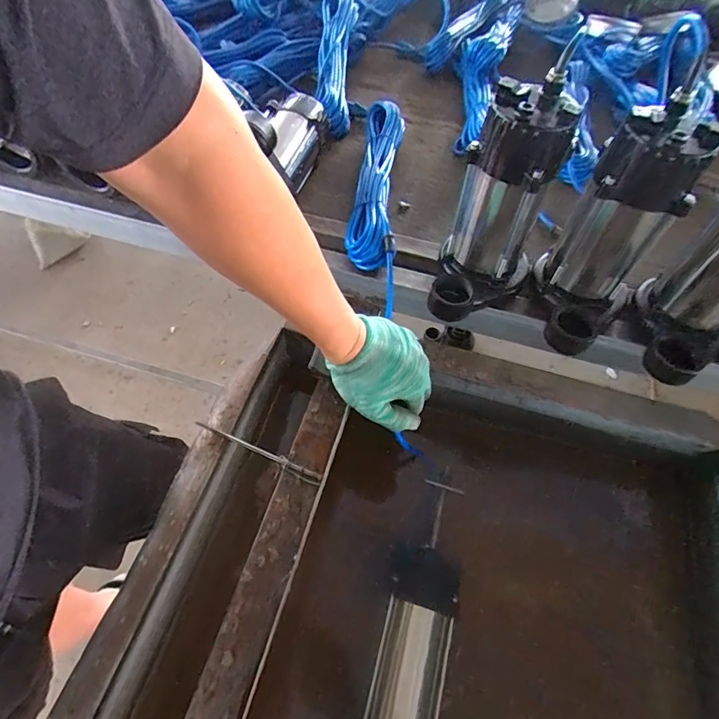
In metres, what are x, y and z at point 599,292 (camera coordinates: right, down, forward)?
(0.301, -0.084, 0.555)

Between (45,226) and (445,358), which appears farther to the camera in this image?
(45,226)

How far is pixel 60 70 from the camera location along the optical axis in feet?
0.641

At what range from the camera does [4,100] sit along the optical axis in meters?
0.197

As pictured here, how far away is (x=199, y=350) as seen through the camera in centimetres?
151.5

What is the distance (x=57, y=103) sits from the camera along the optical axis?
20.4cm

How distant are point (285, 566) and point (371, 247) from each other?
0.406m

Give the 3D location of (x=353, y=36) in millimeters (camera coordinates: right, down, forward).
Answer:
(-14, -704, 966)

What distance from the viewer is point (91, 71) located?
0.670ft

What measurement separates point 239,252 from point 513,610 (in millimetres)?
573

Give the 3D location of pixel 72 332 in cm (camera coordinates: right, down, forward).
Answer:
(-101.3, -9.6, 156.1)

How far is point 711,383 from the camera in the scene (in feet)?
1.841

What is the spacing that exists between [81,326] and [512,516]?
1568 mm

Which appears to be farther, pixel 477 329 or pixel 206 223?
pixel 477 329

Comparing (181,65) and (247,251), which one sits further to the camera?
(247,251)

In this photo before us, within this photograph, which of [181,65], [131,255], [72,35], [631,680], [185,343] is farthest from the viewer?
[131,255]

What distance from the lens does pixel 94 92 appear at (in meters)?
0.209

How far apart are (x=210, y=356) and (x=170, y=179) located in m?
1.284

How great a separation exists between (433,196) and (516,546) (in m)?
0.554

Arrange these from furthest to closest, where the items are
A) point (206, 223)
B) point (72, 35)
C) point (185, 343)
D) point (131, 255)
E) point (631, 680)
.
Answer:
point (131, 255) > point (185, 343) > point (631, 680) > point (206, 223) > point (72, 35)

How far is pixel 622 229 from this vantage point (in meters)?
0.477

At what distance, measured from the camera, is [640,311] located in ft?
1.905

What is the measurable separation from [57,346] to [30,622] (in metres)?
1.127
